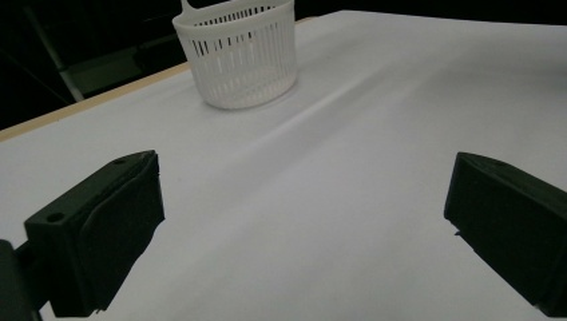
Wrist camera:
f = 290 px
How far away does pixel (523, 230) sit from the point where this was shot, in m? Pixel (523, 230) sits about 0.069 m away.
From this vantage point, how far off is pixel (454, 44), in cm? Roughly 43.4 cm.
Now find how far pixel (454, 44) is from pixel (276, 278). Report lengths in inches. It's about 17.5 in.
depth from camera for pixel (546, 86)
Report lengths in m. Approximately 0.312 m.
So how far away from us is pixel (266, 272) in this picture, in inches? Pixel (266, 272) sits about 6.7 in away.
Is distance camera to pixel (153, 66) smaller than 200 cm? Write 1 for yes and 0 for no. 1
